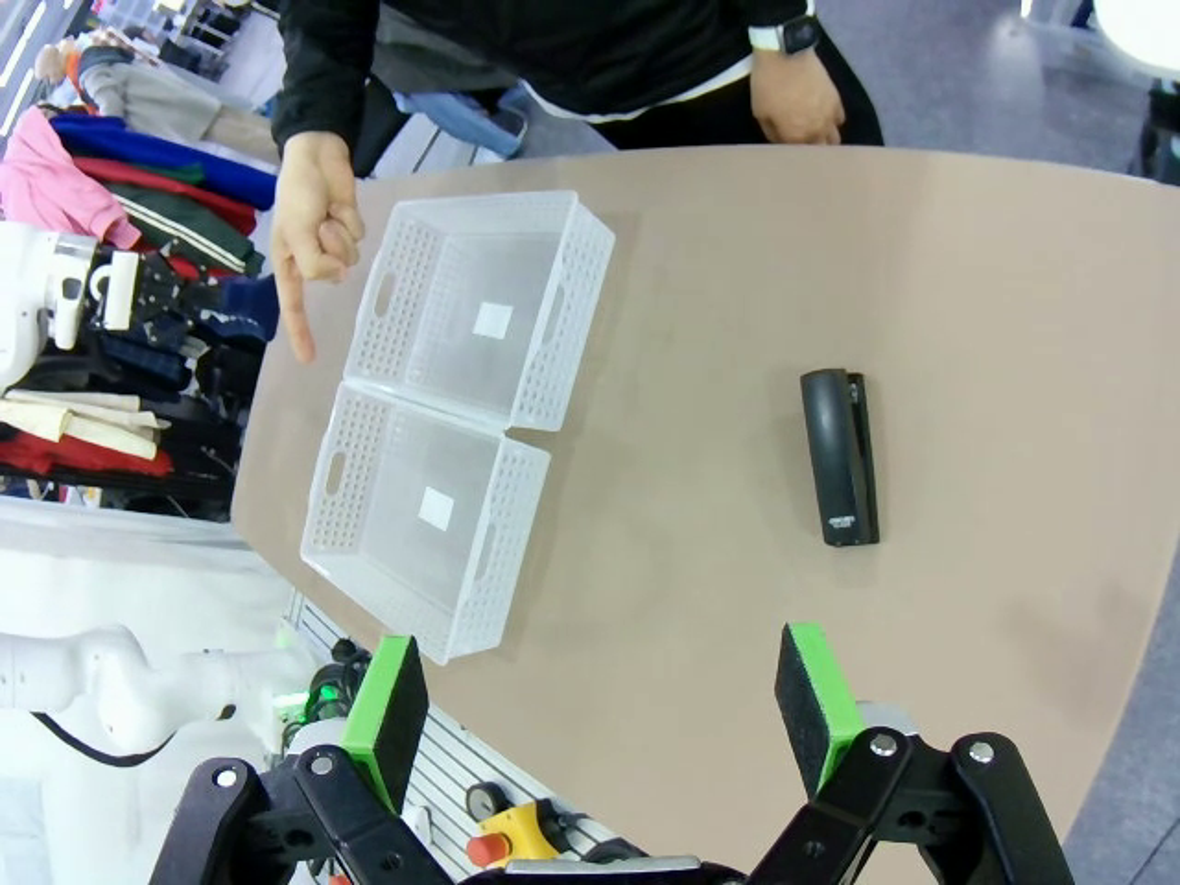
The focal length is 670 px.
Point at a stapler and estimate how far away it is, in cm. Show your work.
Pixel: (839, 480)
Edge pixels: (831, 370), (850, 544)
Span in pixels = sqrt((850 - 831)^2 + (544 - 370)^2) = 175 px
True span ≈ 11.3 cm
Depth = focal length * true span / span in pixels = 670 * 11.3 / 175 = 43.3 cm
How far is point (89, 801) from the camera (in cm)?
149.2
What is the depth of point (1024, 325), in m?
0.378
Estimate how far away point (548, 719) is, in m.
0.571
